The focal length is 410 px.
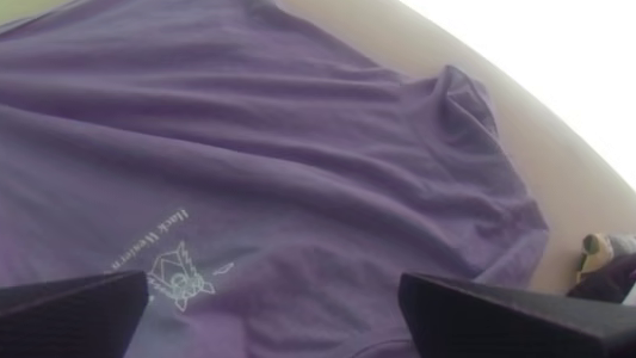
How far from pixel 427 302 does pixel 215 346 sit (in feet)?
0.686

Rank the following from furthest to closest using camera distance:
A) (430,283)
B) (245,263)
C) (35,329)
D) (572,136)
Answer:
(572,136) → (245,263) → (430,283) → (35,329)

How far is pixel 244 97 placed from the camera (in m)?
0.382

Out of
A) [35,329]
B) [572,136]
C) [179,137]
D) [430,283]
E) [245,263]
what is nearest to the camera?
[35,329]

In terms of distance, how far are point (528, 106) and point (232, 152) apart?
0.344 meters

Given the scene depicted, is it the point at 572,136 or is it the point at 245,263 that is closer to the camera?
the point at 245,263

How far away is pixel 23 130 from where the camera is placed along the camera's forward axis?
12.90 inches

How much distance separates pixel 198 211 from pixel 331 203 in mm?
106

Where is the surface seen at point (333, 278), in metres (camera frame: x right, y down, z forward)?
(0.013, 0.076, 0.307)

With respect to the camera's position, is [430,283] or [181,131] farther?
[181,131]

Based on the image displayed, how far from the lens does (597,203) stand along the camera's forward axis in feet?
1.268

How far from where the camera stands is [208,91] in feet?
1.248

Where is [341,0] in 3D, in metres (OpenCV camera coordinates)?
(0.034, -0.224, 0.483)

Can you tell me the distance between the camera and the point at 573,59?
45.9 centimetres

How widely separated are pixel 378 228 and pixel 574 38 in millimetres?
377

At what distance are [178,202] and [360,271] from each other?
155 mm

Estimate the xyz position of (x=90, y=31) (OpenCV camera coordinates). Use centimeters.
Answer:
(-26.5, -17.6, 40.8)

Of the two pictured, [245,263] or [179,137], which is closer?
[245,263]

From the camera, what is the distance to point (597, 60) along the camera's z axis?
0.434 meters

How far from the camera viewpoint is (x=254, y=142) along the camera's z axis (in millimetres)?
356

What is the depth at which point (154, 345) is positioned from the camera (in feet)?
0.837

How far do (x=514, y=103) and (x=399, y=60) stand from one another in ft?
0.485

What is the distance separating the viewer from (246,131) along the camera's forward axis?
1.188 feet
